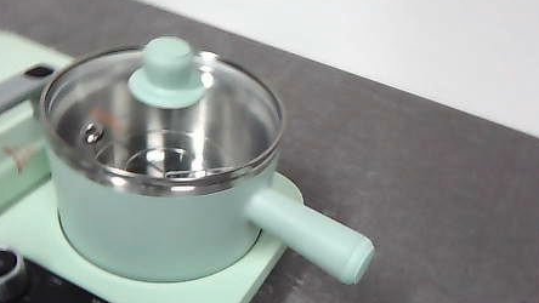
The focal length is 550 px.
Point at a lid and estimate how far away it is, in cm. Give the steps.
Pixel: (155, 118)
Endpoints: (43, 116), (282, 116)
Apparent span = 282 - 43 = 239 px
Actual span ≈ 15.6 cm
Distance = focal length · actual span / apparent span = 550 · 15.6 / 239 = 35.9 cm
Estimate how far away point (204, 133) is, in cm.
40.1
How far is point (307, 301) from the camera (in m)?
0.450
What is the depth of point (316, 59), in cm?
76.4
